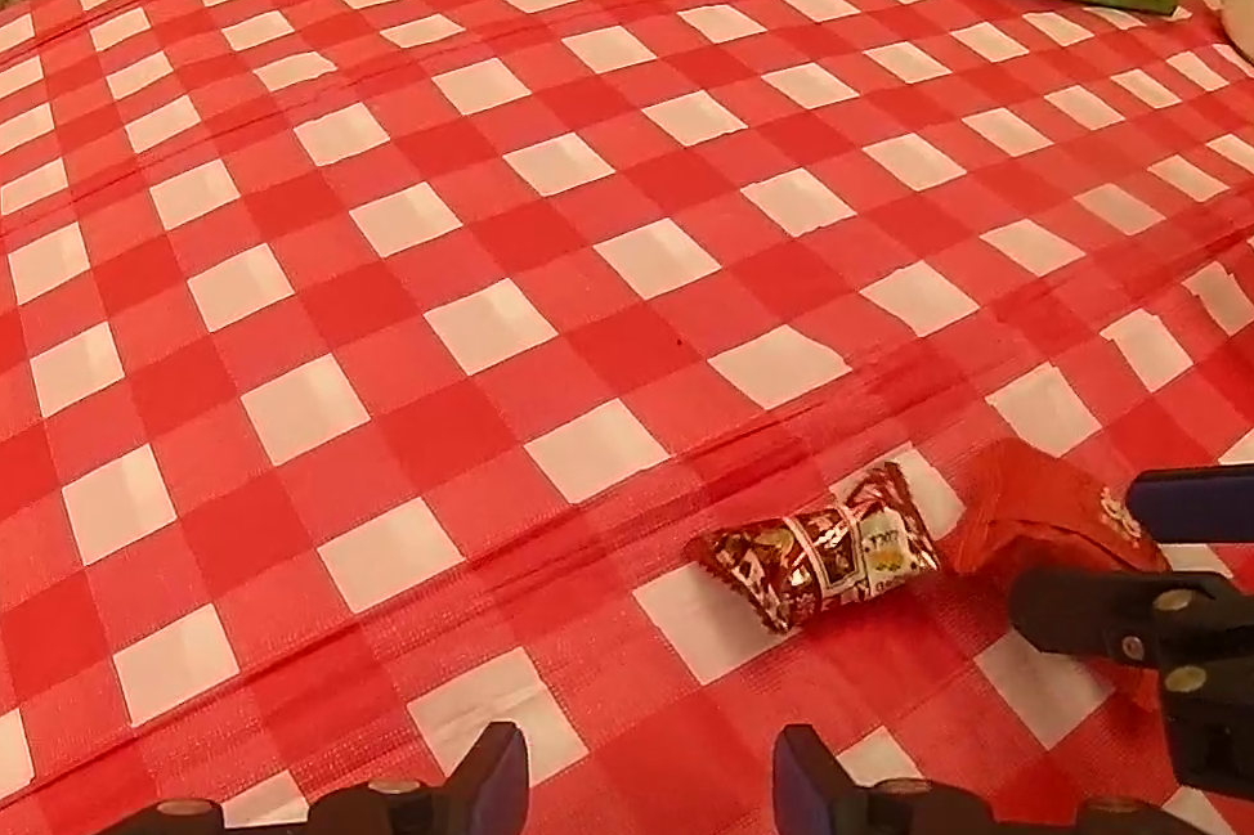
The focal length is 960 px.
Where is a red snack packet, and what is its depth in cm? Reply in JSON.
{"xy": [804, 564], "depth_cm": 20.4}
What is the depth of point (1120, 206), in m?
0.311
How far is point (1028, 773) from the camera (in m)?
0.193
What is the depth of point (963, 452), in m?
0.238
